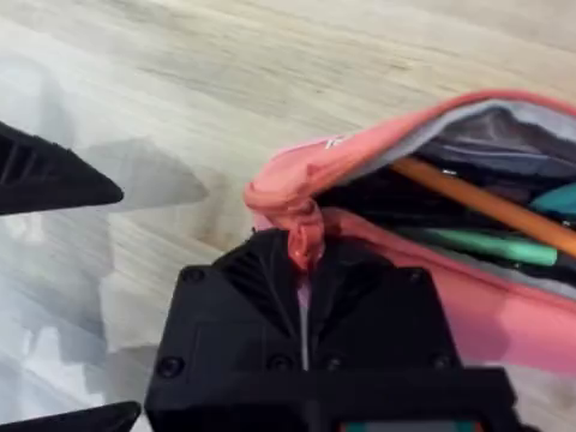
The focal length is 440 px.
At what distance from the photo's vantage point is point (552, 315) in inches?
7.87

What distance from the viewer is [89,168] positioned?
0.202 metres

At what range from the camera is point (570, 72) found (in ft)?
0.771

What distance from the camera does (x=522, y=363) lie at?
0.677 feet

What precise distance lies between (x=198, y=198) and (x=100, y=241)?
8.0 cm

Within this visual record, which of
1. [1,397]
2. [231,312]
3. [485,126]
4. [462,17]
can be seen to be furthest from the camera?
[1,397]

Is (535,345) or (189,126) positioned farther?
(189,126)

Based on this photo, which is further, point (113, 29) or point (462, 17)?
point (113, 29)

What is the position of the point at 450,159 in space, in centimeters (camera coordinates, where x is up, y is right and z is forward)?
(2.8, 8.1, 21.5)

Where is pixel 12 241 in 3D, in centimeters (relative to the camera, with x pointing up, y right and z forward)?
(-1.9, -20.3, 33.0)

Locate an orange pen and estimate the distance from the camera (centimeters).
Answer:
(508, 214), 19.9 centimeters

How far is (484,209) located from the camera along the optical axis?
208mm

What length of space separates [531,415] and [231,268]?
191 millimetres

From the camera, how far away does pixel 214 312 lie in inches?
5.97

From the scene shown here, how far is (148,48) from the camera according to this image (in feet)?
0.999

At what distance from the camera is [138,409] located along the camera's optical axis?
19.5 centimetres

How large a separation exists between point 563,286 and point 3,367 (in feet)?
1.217

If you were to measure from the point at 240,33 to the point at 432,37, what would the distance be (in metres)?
0.121
